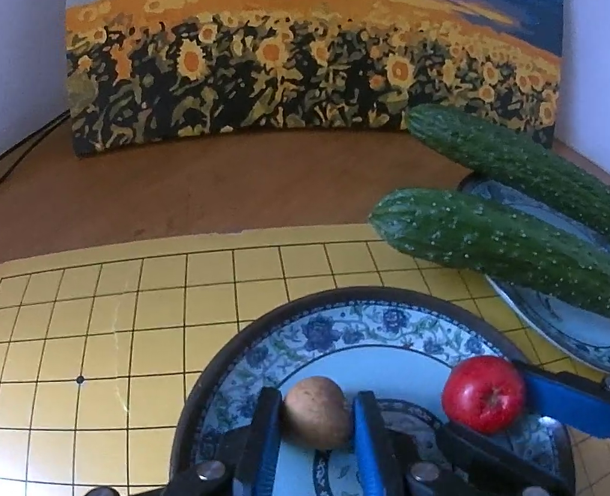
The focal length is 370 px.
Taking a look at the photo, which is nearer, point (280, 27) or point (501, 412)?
point (501, 412)

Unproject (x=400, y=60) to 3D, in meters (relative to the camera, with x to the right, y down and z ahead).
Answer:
(0.081, -0.167, 0.287)

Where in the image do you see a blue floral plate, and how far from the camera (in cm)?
(269,340), 13.5 cm

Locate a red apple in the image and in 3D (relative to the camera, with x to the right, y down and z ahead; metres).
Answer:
(484,394), at (0.061, 0.048, 0.106)

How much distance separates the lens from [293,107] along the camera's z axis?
287 mm

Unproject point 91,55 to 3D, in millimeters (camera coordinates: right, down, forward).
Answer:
(-165, -158, 226)

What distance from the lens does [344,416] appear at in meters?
0.108

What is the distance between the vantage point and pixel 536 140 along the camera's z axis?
349 millimetres

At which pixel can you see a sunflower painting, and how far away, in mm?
(312,21), 258 mm

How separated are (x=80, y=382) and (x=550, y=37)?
0.502 metres

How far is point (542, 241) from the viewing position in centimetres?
13.4

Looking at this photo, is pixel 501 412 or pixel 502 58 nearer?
pixel 501 412

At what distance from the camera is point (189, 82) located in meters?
0.259

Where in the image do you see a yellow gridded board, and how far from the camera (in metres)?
(89, 329), 0.144 metres

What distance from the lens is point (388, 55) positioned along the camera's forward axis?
0.283 metres

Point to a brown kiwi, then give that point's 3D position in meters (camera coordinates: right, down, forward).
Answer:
(317,412), at (0.004, 0.049, 0.104)

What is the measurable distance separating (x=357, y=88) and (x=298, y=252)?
0.179 metres

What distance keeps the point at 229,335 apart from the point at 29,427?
99mm

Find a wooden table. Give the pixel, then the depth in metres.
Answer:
(209, 190), 0.228 metres

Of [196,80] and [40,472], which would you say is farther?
[196,80]

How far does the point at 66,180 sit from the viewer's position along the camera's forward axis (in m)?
0.236

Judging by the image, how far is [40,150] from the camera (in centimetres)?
27.2

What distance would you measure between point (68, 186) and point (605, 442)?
36.9 cm
